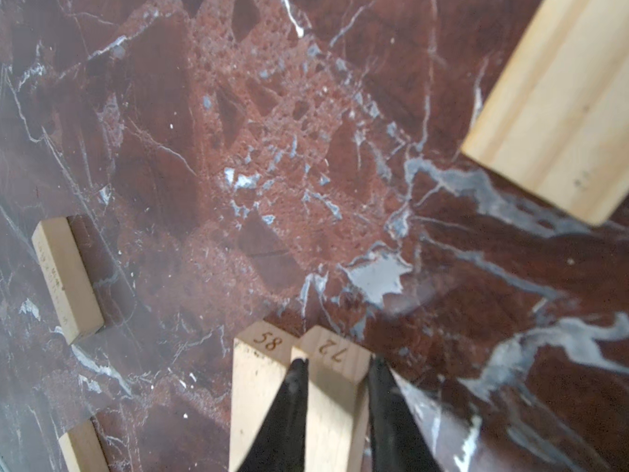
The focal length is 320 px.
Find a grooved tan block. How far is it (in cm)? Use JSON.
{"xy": [80, 317], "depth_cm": 20.0}
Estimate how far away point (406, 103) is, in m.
0.091
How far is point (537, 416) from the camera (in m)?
0.082
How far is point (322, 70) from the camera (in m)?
0.104
